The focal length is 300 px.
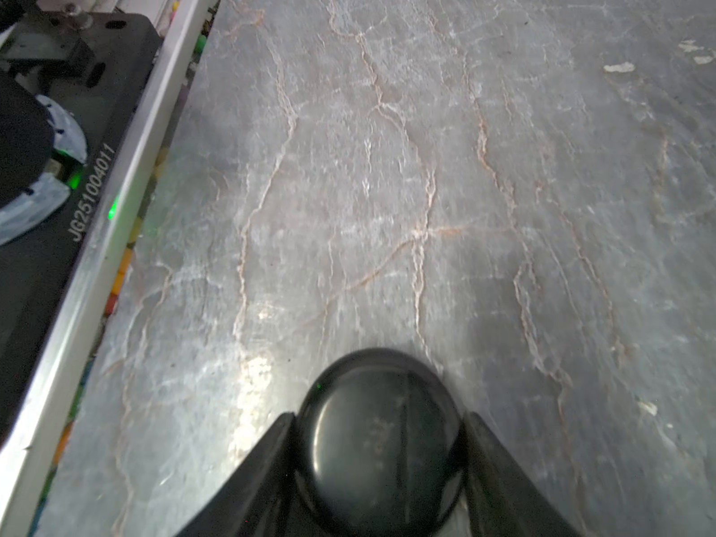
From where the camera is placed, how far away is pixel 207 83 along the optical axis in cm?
16.1

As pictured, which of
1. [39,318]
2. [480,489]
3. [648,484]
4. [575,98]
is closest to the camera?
[480,489]

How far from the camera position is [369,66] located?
159 mm

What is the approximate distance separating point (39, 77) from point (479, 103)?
8.14 inches

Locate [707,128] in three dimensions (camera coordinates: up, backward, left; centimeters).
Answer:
(6.4, -13.4, -17.2)

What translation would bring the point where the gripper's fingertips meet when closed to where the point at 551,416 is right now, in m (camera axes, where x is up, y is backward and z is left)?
(0.001, -0.002, -0.060)

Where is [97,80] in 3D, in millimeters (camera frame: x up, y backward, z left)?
(87, -155, 128)

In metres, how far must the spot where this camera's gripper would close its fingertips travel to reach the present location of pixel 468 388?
0.035

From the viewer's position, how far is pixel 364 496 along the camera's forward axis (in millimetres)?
77

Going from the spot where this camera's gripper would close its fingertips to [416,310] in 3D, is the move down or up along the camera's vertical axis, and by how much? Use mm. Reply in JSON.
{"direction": "up", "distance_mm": 32}

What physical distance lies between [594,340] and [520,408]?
0.123 ft

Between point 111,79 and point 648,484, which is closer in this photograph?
point 648,484

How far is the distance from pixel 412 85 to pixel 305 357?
5.32 inches

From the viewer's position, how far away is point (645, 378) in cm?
10.0

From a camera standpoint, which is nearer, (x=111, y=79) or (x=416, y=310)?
(x=416, y=310)

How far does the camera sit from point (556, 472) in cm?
9.3

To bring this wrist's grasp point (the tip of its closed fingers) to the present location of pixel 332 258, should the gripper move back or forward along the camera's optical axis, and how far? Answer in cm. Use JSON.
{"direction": "forward", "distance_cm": 2.7}

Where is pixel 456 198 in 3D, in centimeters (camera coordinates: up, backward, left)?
(2.9, -12.9, -4.4)

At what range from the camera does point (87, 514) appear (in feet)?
0.325

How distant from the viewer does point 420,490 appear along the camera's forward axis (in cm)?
7.7

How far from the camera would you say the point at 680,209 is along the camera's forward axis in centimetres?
12.1

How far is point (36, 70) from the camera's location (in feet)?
0.475

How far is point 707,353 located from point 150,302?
0.677 ft

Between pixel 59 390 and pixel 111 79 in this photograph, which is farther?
pixel 111 79

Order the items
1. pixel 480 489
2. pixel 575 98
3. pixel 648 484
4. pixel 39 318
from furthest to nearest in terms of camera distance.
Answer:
1. pixel 575 98
2. pixel 39 318
3. pixel 648 484
4. pixel 480 489

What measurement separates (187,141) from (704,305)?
229mm

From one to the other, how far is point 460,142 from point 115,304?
0.158 meters
